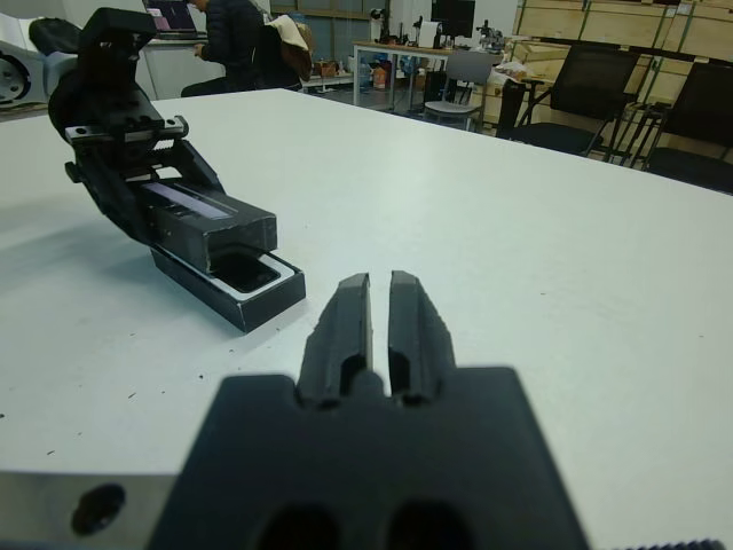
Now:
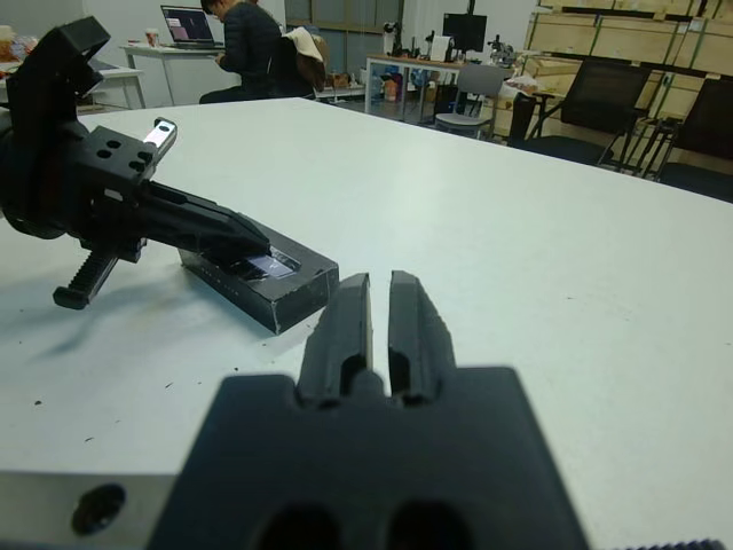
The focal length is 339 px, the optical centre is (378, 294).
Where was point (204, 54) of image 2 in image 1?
[186, 44]
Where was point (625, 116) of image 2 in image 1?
[614, 101]
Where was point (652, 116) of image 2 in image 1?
[641, 101]
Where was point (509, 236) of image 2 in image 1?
[491, 228]
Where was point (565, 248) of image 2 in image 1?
[547, 238]
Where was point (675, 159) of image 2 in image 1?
[664, 144]
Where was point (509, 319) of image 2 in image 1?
[488, 314]
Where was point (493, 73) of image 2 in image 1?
[482, 59]
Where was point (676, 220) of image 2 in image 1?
[660, 207]
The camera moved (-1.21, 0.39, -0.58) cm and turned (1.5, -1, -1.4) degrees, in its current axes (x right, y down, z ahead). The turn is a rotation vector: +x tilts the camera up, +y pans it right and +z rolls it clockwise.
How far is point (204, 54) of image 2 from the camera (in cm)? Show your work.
In image 1: (186, 44)
Lens distortion: small
Without the rotation = (186, 44) rotated by (-1.5, 1, 1.4) degrees = (203, 55)
Disparity in x = 203 - 204 = -1 px, too small to triangulate
Depth by eye ≈ 246.7 cm
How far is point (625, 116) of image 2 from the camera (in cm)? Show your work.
In image 1: (614, 101)
Lens distortion: small
Without the rotation = (614, 101) rotated by (-1.5, 1, 1.4) degrees = (624, 116)
Disparity in x = 624 - 625 = -1 px, too small to triangulate
Depth by eye ≈ 217.2 cm
